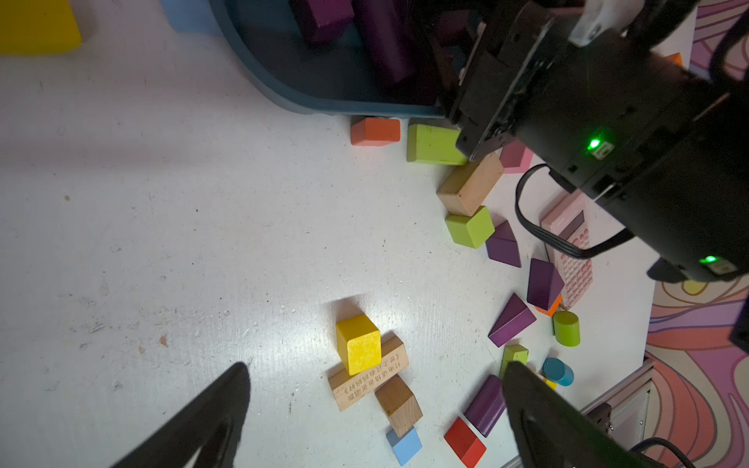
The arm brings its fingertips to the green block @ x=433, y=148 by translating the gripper 2.0 in to the right, 1.7 in up and 6.8 in forward.
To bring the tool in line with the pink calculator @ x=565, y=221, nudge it right.
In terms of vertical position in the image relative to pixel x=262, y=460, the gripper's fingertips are further up.
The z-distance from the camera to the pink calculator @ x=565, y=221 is 13.1 in.
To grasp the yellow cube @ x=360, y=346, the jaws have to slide left.
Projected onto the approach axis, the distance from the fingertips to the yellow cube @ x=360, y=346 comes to 3.3 in.
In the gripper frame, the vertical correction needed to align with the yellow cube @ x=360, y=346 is 3.3 in down.
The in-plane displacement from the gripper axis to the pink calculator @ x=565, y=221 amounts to 9.6 in to the right and 2.1 in down.
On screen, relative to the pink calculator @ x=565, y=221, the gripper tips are lower.
